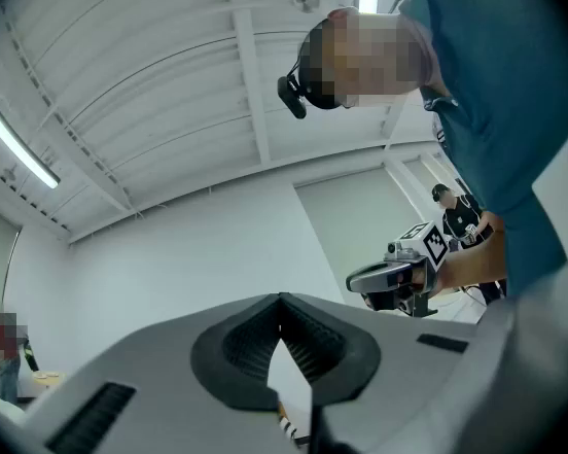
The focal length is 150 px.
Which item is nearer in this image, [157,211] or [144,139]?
[144,139]

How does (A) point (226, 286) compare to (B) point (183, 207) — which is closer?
(A) point (226, 286)

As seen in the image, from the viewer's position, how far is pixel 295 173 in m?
1.77

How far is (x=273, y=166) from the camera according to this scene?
1.65 metres

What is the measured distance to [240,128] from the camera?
1.31 m

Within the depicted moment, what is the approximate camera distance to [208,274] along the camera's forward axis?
1267 mm

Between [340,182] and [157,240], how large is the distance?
228.9 centimetres

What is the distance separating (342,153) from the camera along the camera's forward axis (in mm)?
1881

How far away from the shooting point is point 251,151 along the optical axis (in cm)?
158.2

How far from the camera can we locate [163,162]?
4.232 feet

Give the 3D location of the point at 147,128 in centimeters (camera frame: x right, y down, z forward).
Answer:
(-122.9, -88.0, 94.2)

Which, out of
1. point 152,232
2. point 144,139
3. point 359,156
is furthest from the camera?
point 359,156

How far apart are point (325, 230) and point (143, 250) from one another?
204.3 cm

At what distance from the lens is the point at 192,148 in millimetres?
1313

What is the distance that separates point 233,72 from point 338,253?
1.86 metres

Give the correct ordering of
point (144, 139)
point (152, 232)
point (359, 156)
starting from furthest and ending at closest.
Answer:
point (359, 156)
point (152, 232)
point (144, 139)

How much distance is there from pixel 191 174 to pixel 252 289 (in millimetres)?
1417

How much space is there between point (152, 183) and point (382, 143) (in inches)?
120.30

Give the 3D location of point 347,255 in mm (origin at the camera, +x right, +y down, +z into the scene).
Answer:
(619, 286, 1471)

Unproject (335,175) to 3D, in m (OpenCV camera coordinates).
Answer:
(0.689, -0.667, 1.926)

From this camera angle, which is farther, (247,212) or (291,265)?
(247,212)

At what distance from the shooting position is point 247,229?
56.86 inches

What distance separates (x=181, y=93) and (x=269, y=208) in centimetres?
131.9
